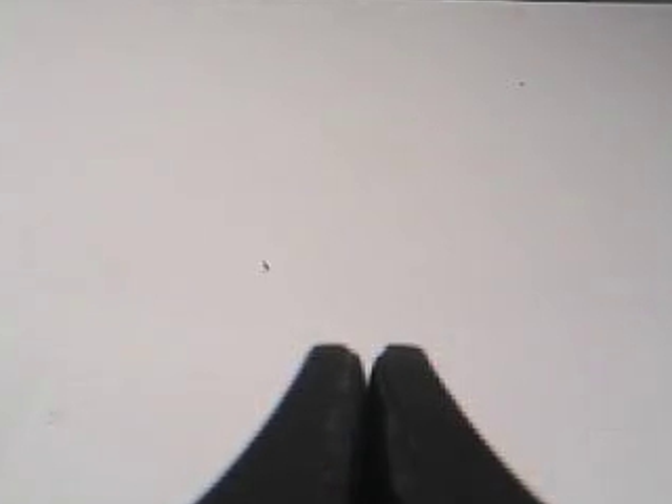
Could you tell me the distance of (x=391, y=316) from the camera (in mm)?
395

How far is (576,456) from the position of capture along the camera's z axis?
34.2 centimetres

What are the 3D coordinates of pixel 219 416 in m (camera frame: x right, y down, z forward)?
(-0.039, 0.055, 0.350)

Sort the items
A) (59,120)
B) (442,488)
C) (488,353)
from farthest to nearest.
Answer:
1. (59,120)
2. (488,353)
3. (442,488)

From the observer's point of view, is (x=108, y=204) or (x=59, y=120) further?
(x=59, y=120)

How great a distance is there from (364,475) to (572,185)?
393 millimetres

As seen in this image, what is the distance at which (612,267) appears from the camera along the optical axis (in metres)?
0.425

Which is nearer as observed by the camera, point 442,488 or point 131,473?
point 442,488

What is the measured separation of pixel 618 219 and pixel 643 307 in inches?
2.37

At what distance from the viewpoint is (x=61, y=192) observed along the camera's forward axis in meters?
0.453

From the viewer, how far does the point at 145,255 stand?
0.420 metres

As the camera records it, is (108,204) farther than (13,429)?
Yes

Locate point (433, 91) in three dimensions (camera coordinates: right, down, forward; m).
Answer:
(0.052, -0.085, 0.543)

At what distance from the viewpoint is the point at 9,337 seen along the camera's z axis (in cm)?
37.9

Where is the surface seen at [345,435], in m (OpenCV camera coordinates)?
(0.001, 0.016, 0.093)

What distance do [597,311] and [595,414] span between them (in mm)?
56

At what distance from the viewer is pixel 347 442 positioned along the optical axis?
9.2 cm

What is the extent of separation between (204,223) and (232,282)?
0.137 ft

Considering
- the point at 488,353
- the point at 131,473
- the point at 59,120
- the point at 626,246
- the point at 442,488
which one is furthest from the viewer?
the point at 59,120

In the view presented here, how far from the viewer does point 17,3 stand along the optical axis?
2.000ft

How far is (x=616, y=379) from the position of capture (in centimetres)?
37.2

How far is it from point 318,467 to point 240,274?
0.327m

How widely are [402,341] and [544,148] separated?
0.532ft
